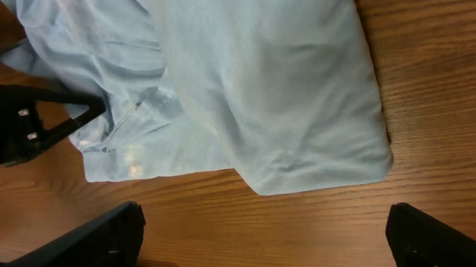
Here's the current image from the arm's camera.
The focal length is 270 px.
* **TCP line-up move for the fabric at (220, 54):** 35 millimeters left, 29 millimeters up
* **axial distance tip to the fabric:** 133 millimeters
